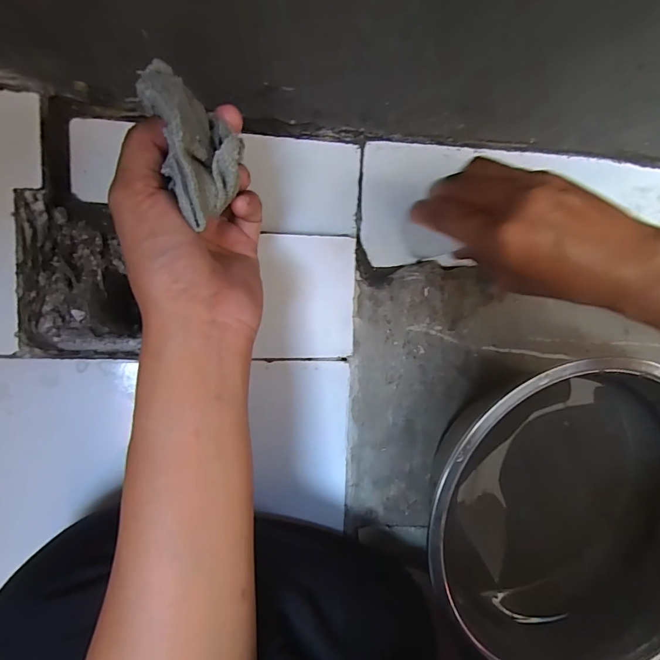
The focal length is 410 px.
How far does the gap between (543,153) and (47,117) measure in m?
0.37

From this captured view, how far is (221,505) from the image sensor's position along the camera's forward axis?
0.603 feet

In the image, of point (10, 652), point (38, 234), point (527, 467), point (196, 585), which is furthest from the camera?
point (527, 467)

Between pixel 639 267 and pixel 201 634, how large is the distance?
277 millimetres

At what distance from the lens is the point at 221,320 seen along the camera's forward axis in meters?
0.19

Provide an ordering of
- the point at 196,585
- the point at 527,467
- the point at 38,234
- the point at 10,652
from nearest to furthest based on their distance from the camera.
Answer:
1. the point at 196,585
2. the point at 10,652
3. the point at 38,234
4. the point at 527,467

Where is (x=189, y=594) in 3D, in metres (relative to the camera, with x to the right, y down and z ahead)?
(-0.060, 0.112, 0.174)

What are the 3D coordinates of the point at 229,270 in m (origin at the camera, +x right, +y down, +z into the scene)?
(-0.051, -0.030, 0.208)

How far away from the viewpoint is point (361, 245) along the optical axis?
0.34m

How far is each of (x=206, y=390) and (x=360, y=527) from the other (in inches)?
8.61

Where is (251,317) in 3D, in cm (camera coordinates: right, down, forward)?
(-3.9, -0.6, 20.4)

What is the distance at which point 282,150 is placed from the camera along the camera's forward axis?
1.048 ft

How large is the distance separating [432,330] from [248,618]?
0.23 m

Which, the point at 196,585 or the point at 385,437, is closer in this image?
the point at 196,585

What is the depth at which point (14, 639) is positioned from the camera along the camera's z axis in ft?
0.72

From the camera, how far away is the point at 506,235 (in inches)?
9.27

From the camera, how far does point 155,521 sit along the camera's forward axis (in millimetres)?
176

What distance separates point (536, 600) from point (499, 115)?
366 millimetres

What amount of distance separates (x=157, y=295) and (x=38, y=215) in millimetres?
174

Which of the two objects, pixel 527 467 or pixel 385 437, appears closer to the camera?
pixel 385 437

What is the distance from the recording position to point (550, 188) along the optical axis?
23.3 centimetres

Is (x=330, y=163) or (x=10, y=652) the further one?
(x=330, y=163)

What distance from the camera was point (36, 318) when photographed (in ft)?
0.96
